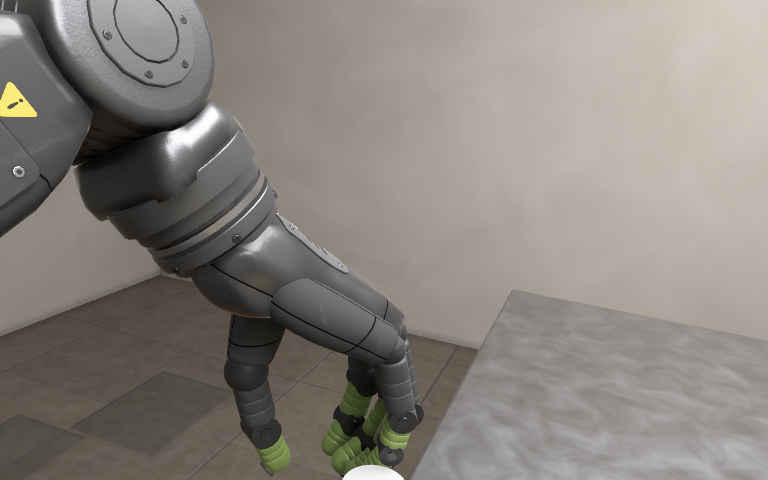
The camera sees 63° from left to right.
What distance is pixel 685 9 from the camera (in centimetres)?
219.8

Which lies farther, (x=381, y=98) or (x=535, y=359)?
(x=381, y=98)

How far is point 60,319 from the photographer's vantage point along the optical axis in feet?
8.576

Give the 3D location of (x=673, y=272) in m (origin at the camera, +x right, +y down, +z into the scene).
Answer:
(1.105, 0.124, 2.392)

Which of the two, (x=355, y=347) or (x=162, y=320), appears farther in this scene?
(x=162, y=320)

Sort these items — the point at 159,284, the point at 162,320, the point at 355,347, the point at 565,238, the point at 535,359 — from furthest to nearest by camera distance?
the point at 159,284 > the point at 162,320 > the point at 565,238 > the point at 535,359 > the point at 355,347

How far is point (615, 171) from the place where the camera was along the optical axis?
7.833 feet

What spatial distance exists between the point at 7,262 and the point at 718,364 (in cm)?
241.1

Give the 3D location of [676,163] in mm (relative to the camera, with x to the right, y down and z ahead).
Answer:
(1079, -282, 2309)

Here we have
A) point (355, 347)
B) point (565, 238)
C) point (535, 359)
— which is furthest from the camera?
point (565, 238)

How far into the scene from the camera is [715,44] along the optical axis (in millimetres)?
2189

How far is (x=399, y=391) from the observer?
0.290 metres

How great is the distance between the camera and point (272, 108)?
2830mm

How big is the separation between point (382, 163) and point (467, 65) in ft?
1.773

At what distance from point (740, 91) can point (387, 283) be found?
1555 mm

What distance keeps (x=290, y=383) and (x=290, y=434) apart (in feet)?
1.082

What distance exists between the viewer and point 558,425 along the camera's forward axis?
773mm

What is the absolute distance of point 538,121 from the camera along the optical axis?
8.025 feet

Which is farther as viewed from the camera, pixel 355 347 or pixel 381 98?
pixel 381 98

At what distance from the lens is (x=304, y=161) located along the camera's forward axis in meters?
2.831

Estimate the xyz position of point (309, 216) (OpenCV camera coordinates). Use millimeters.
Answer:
(-343, -108, 2880)

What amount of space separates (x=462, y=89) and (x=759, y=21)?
1047mm

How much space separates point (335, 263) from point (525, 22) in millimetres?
2327
